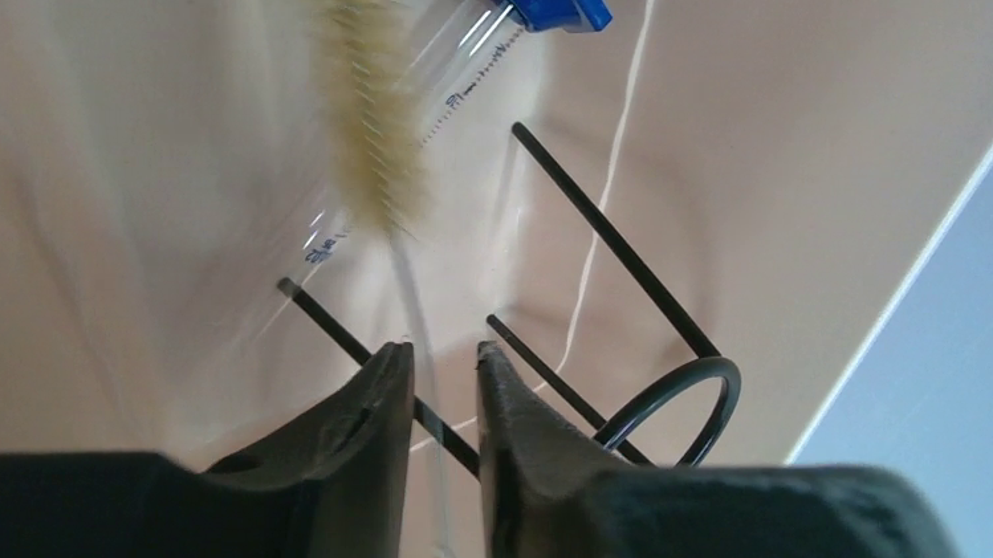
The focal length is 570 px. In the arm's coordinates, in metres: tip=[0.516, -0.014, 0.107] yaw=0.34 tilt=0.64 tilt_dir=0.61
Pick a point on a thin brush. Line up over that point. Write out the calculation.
Thin brush: at (381, 115)
Spot straight below the gripper: (310, 203)
Gap right in the image ≈ 0.030 m
Gap up in the image ≈ 0.027 m
Image right, in the arm's axes = (cos(yaw), sin(yaw)) = (cos(0.34), sin(0.34)) = (0.943, 0.333)
Image up, in the arm's axes = (-sin(yaw), cos(yaw)) = (-0.333, 0.943)
Move = gap right × image right + gap up × image up = 0.030 × (0.943, 0.333) + 0.027 × (-0.333, 0.943) = (0.019, 0.035) m
Target = tip + move = (0.516, -0.014) + (0.019, 0.035) = (0.535, 0.021) m
Distance to move = √(0.019² + 0.035²) = 0.040 m
Lined up before the move (within 0.02 m)? 0.040 ≥ 0.02, so no
